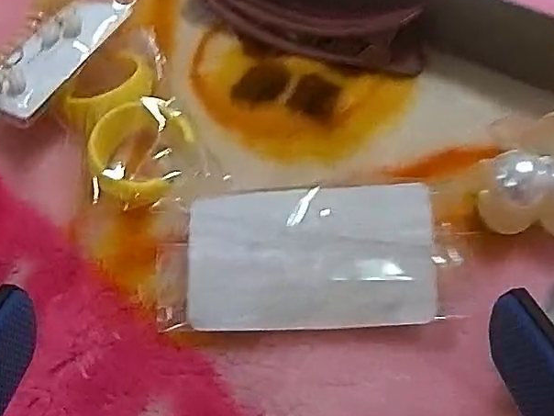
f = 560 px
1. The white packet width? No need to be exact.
0.04 m
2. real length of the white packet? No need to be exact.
0.07 m
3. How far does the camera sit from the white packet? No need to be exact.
0.15 m
